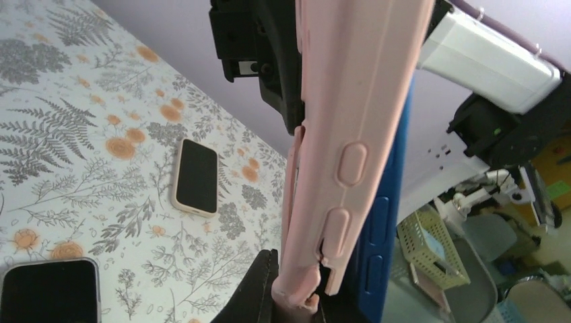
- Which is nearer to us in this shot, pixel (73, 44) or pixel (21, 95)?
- pixel (21, 95)
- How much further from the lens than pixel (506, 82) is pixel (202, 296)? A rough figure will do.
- 3 inches
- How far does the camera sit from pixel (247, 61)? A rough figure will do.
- 7 inches
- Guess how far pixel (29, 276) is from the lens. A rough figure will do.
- 10 inches
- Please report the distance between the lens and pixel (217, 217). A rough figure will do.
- 19 inches
